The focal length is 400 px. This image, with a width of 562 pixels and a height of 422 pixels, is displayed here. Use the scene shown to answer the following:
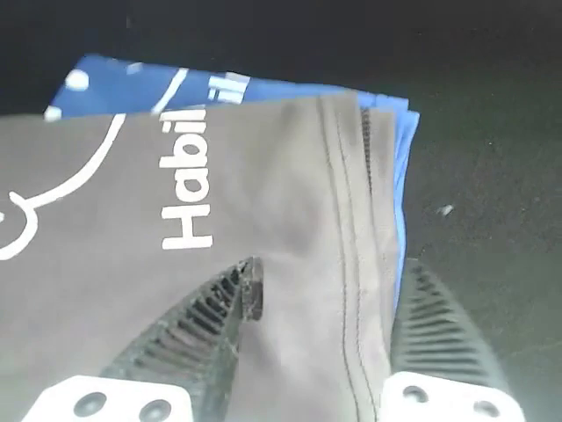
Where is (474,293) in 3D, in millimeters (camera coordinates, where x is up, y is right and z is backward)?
(-62, 138, -282)

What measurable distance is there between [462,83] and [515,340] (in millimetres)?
194

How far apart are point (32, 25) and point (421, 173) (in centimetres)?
28.8

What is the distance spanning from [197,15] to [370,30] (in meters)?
0.131

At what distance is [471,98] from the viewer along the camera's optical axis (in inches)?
12.30

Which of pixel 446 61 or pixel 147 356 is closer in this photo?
pixel 147 356

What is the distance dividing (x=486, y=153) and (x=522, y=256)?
80 millimetres

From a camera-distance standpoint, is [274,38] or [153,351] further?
[274,38]

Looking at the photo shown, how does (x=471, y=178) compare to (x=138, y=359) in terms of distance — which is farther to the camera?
(x=471, y=178)

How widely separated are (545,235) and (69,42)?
1.201 feet

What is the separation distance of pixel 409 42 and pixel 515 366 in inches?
9.77

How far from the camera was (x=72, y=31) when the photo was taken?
271mm

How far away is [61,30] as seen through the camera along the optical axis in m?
0.270

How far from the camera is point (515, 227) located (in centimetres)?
29.7

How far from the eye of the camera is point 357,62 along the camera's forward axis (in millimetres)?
303

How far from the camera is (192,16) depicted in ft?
0.943

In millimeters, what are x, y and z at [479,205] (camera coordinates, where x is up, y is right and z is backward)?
(-1, 149, -295)

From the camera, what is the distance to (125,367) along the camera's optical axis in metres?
0.076

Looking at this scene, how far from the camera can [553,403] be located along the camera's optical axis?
10.91 inches

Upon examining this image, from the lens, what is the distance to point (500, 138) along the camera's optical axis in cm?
31.0

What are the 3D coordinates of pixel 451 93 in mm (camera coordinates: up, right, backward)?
(86, 135, -311)
